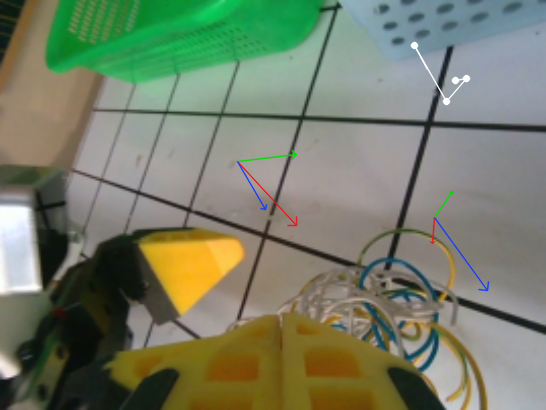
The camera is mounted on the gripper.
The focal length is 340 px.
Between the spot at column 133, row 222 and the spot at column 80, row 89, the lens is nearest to the spot at column 133, row 222.
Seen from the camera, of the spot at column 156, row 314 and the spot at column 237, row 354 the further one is the spot at column 156, row 314.
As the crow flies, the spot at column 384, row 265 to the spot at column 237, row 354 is 157 mm.
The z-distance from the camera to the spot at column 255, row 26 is 254 mm.
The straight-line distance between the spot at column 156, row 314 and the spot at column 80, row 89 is 516 mm.
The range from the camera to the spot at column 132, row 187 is 403 mm.
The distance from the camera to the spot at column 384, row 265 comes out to 208 mm.
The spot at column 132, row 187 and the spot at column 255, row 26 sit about 242 mm from each other.
